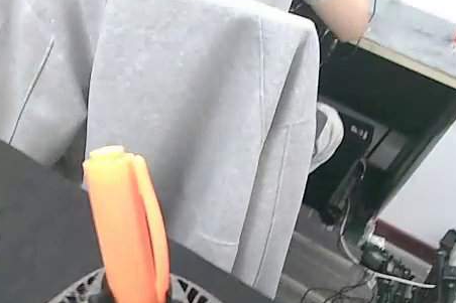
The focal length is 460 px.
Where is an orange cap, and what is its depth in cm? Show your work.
Location: (128, 221)
Edge pixels: (97, 238), (162, 224)
Size in the image = √((162 − 97)² + (238 − 224)²) = 66 px
True size ≈ 1.9 cm
Distance from the camera = focal length × true size / size in the image = 460 × 1.9 / 66 = 13.2 cm
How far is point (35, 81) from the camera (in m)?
0.691
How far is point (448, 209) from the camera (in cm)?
154.5
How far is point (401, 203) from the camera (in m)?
1.627
